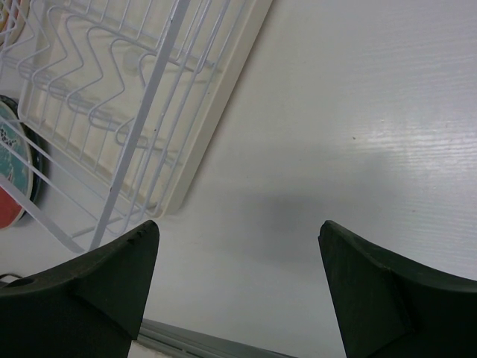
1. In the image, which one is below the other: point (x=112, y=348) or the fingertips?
Point (x=112, y=348) appears below the fingertips in the image.
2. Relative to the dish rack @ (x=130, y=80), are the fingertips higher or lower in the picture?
In the picture, the fingertips appear lower than the dish rack @ (x=130, y=80).
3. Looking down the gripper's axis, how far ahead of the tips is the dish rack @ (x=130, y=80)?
Roughly 0.25 m ahead of the tips.
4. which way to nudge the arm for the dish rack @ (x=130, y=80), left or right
Should be left.
